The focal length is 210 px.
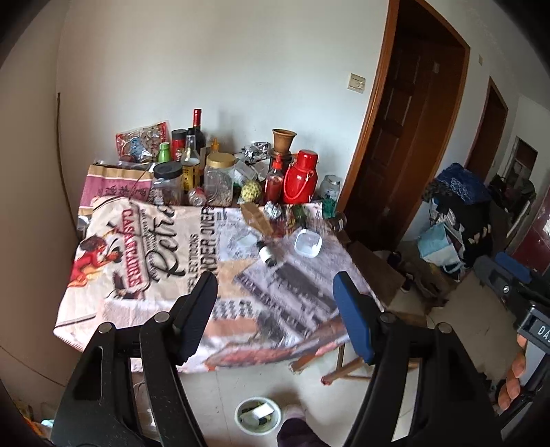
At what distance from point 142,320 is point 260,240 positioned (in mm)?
353

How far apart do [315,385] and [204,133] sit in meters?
1.316

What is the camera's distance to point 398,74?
49.27 inches

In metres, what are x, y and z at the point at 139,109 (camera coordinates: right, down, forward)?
(-0.553, -0.451, 0.630)

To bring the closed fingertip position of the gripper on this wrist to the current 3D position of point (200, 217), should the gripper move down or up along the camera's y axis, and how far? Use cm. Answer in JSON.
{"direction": "up", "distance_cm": 4.6}

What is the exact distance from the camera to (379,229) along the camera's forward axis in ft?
6.140

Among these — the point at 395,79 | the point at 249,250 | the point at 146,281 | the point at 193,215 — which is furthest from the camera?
the point at 395,79

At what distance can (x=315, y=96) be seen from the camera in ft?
2.642

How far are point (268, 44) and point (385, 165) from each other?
1481 millimetres

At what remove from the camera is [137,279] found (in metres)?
0.395

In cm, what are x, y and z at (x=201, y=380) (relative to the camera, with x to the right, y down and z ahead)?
(-36.2, 77.7, 76.1)

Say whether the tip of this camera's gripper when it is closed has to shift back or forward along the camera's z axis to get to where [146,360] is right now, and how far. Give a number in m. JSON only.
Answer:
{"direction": "back", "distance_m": 0.080}

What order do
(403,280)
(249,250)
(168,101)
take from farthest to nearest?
(403,280)
(168,101)
(249,250)

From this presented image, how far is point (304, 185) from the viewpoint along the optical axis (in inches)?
25.73

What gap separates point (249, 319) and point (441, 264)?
1.414 meters

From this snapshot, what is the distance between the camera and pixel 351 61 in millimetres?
713

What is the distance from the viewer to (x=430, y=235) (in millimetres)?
1224

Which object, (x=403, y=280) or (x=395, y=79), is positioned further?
(x=395, y=79)

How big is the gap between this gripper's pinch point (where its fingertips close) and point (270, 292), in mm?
337

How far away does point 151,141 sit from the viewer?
2.353 feet

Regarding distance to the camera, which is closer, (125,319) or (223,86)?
(125,319)

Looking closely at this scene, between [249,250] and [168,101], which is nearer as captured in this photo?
[249,250]

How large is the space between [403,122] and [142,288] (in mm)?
1966

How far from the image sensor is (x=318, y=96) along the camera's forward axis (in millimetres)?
807

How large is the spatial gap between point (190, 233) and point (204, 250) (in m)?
0.077

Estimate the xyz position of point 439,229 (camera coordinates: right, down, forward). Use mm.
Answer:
(1149, 59, 1149)

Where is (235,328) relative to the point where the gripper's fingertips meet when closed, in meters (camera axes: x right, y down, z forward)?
(-0.077, 0.171, 0.232)
